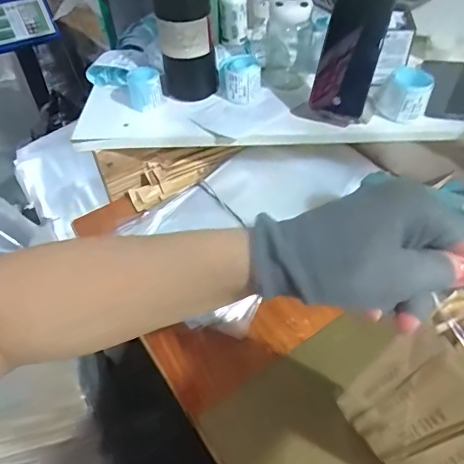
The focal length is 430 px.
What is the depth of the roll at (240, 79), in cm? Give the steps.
Opposite edges: (240, 54), (240, 104)
Real size ≈ 7.9 cm
Size in pixels = 104 − 54 = 50 px
Depth = focal length × real size ÷ size in pixels = 430 × 7.9 ÷ 50 = 67.9 cm
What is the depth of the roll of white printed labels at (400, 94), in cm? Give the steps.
Opposite edges: (414, 67), (393, 121)
Real size ≈ 8.5 cm
Size in pixels = √((414 − 393)² + (121 − 67)²) = 58 px
Depth = focal length × real size ÷ size in pixels = 430 × 8.5 ÷ 58 = 63.0 cm
